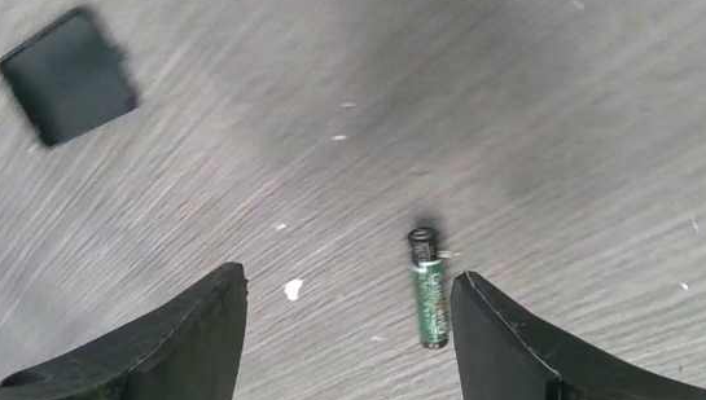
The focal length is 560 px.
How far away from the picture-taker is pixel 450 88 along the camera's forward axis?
0.531 feet

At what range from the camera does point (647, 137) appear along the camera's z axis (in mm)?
146

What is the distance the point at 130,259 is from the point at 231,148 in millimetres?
86

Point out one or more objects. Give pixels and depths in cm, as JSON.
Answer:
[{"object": "small dark green cylindrical battery", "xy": [430, 289], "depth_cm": 18.4}]

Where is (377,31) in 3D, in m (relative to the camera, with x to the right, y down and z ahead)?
(0.007, -0.048, 0.163)

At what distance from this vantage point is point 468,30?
15.3 cm

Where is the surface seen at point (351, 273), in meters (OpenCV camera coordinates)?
(-0.001, 0.027, 0.204)

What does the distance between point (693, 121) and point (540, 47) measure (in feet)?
0.14

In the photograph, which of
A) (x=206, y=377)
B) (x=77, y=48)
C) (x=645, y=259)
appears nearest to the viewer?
(x=206, y=377)

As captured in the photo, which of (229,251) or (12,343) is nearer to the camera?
(229,251)

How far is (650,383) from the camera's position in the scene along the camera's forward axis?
7.5 cm

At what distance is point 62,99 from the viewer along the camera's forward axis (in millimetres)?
220

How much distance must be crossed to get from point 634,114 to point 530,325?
7.4 centimetres

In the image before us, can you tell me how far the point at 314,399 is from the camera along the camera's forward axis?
0.24 meters

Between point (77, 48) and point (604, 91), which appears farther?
point (77, 48)

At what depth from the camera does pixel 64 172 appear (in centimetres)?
24.3

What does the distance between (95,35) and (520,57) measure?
146mm

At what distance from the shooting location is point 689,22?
133 millimetres
